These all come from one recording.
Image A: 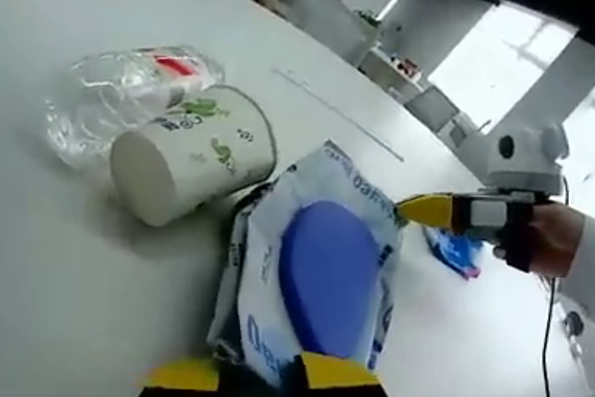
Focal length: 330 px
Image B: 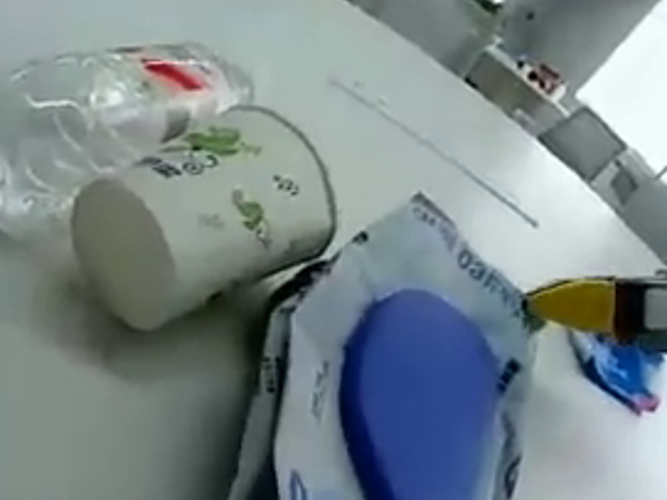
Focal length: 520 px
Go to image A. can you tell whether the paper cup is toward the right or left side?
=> Left
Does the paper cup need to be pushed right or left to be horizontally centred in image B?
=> Right
